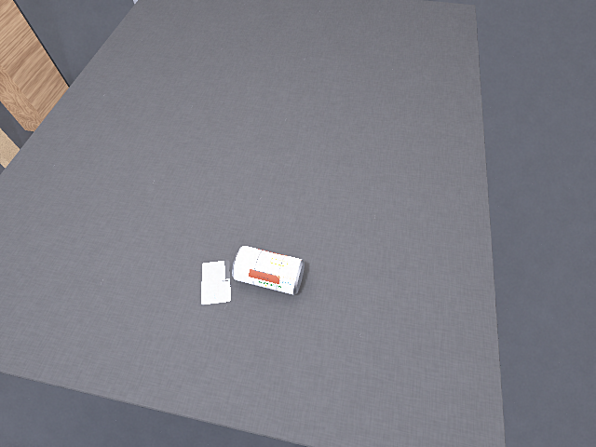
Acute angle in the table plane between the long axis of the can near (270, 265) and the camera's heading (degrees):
73°
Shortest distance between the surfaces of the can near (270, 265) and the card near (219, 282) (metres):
0.017 meters
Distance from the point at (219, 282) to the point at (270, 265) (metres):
0.122 meters
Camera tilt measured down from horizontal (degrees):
58°
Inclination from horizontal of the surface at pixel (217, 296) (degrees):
0°
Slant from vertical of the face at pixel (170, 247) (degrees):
90°
